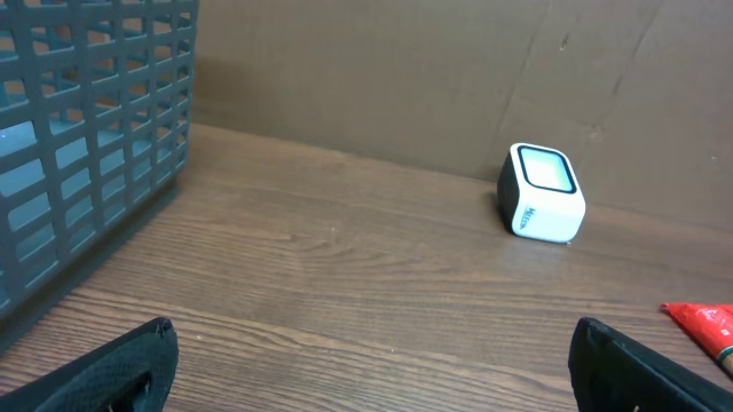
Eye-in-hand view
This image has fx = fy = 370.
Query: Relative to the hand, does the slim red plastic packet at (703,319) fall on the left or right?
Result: Right.
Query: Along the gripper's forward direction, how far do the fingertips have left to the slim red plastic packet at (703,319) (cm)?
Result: 20.9 cm.
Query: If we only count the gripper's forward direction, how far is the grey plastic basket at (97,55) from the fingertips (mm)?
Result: 178 mm.
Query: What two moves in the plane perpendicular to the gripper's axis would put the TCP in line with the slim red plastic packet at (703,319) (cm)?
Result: Right: 33.4 cm, down: 18.9 cm.
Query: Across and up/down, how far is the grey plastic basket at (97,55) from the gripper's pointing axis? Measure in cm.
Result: Left: 16.9 cm, up: 5.6 cm.
